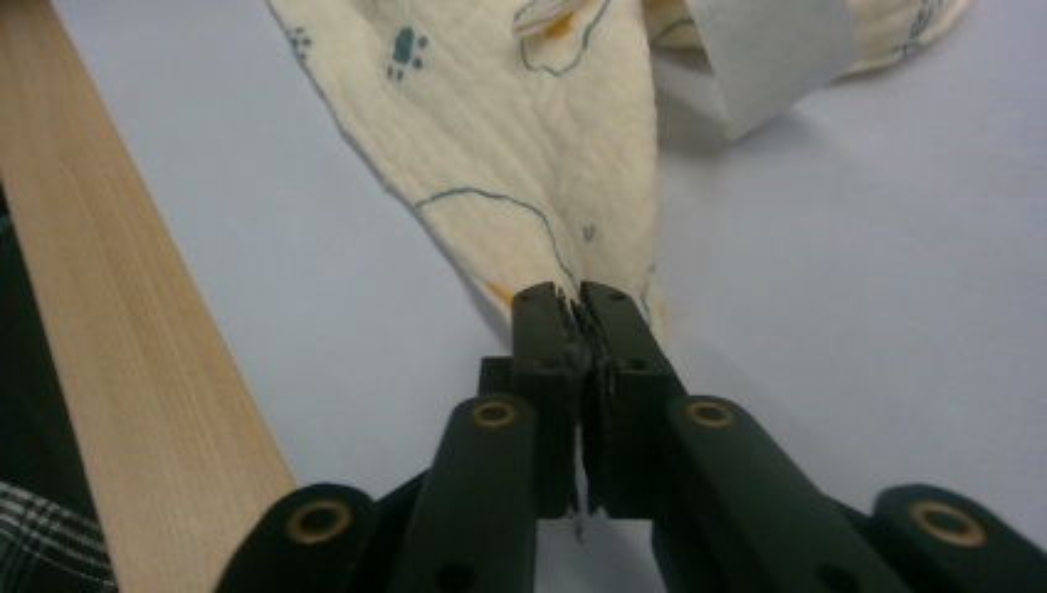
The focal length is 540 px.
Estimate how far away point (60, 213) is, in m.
0.181
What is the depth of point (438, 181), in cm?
16.1
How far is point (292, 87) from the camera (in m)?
0.196
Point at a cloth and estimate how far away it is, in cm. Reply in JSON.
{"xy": [500, 122], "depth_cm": 16.9}
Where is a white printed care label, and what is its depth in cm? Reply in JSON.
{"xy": [769, 72], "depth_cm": 15.4}
